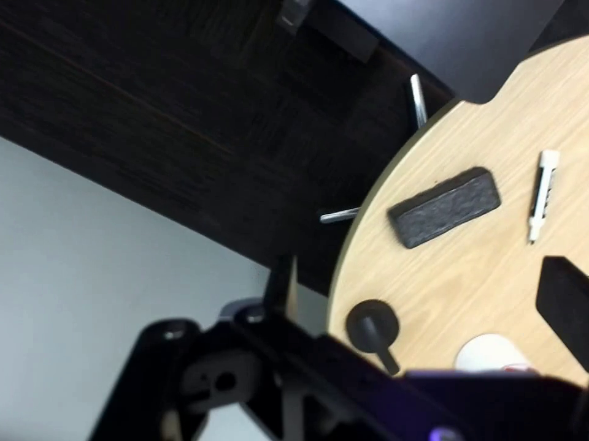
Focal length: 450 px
distance from the bottle located at (486, 353) to pixel (229, 24) is roughly 99 centimetres
Taking depth into account, the dark eraser block located at (447, 209) and pixel (317, 331) are 66 centimetres apart.
Going straight from the uncapped white marker located at (542, 190) to pixel (184, 156) covers 96 centimetres.
The camera is separated from the bottle located at (486, 353) by 57 centimetres.
